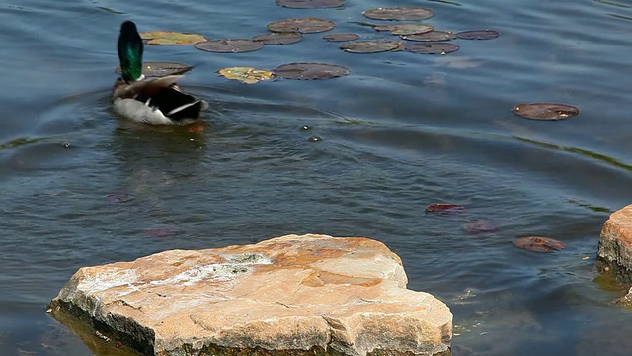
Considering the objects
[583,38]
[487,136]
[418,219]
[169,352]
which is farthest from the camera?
[583,38]

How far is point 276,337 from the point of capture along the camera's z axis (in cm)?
865

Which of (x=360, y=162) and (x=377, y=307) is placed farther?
(x=360, y=162)

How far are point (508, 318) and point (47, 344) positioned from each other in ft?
6.85

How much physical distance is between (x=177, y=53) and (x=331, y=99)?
283 centimetres

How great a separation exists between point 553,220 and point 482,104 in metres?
4.51

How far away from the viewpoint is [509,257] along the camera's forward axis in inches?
455

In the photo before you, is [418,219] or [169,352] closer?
[169,352]

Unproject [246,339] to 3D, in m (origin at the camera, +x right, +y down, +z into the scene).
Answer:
(-0.27, 0.62, 8.66)

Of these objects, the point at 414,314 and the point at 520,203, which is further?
the point at 520,203

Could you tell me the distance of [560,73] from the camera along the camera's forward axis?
18.4m

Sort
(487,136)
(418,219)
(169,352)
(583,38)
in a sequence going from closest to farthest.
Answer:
1. (169,352)
2. (418,219)
3. (487,136)
4. (583,38)

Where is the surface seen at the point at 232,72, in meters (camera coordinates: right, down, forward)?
(-0.68, -0.85, 18.39)

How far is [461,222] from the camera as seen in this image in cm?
1257

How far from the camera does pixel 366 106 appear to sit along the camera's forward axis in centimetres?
1698

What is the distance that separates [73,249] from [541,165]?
12.9 ft

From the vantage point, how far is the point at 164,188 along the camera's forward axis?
45.3 ft

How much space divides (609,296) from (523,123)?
5.83 meters

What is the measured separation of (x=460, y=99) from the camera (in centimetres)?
1722

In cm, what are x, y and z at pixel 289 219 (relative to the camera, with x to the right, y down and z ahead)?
(-15, 23, 1269)

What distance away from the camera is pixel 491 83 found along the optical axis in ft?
59.0

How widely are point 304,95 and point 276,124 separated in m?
1.43

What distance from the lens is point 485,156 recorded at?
14.9m
